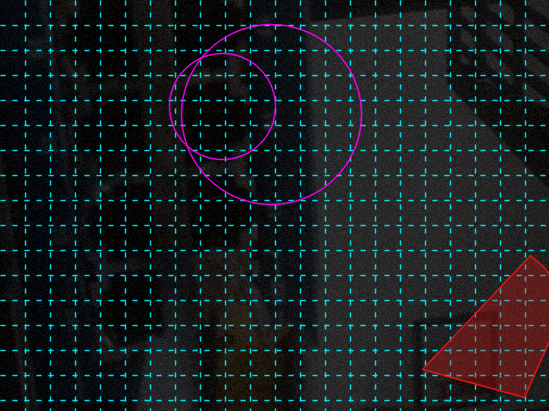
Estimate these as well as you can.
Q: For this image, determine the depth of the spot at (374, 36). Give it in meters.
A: 2.75 m.
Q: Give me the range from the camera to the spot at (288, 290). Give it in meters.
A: 0.17 m.
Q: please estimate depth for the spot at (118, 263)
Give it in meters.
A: 0.16 m.
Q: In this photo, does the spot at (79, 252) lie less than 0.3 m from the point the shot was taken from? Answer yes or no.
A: Yes.
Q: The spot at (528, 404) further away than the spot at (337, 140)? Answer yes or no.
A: Yes.
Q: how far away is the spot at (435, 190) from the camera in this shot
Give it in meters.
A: 2.96 m.
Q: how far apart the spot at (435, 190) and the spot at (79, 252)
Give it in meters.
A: 2.84 m.
